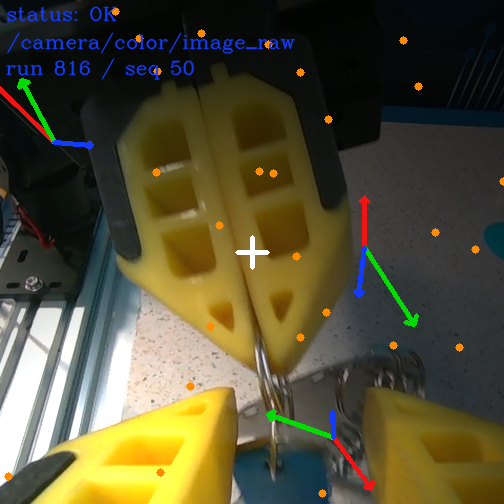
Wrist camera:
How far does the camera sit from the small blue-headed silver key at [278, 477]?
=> ~103 mm
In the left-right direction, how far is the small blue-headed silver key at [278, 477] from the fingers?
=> left: 5 mm
